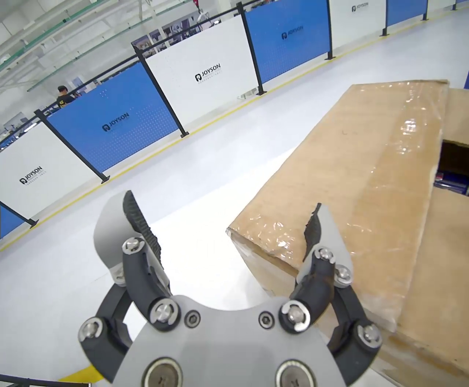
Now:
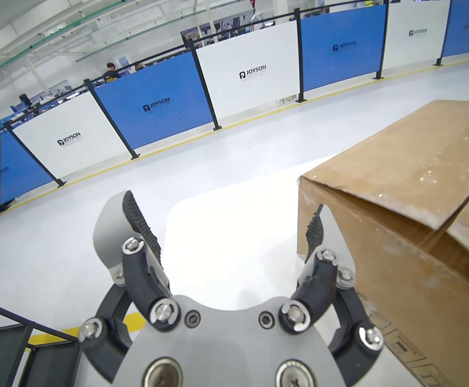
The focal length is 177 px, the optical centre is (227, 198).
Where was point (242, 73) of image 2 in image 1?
[198, 75]
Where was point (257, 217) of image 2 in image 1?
[211, 238]
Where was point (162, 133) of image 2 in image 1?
[128, 150]
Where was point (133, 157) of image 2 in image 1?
[103, 180]
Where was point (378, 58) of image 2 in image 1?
[327, 38]
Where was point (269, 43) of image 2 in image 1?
[219, 41]
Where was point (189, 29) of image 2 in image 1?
[140, 38]
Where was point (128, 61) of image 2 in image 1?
[82, 81]
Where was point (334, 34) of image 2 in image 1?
[280, 23]
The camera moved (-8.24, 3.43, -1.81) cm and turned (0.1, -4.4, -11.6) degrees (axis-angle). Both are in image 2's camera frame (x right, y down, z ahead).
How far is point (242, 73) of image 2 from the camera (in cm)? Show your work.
Same point in image 1: (198, 75)
Lens distortion: small
Corrected for the turn = (198, 75) rotated by (-0.1, 4.4, 11.6) degrees = (237, 74)
Shift in x = 237 - 242 = -5 px, too small to triangulate
Depth: about 244.8 cm
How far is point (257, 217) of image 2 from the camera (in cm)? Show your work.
Same point in image 1: (211, 238)
Lens distortion: small
Corrected for the turn = (211, 238) rotated by (-0.1, 4.4, 11.6) degrees = (217, 235)
Shift in x = 217 - 257 = -40 px
Pixels from centre = 217 - 227 = -10 px
Depth = (focal length * move right - pixels from centre * move ahead) / shift = (177 * (-8.24) - (-10) * (-1.81)) / (-40) = (-1458.48 - 18.1) / (-40) = -1476.58 / (-40) = 36.9 cm
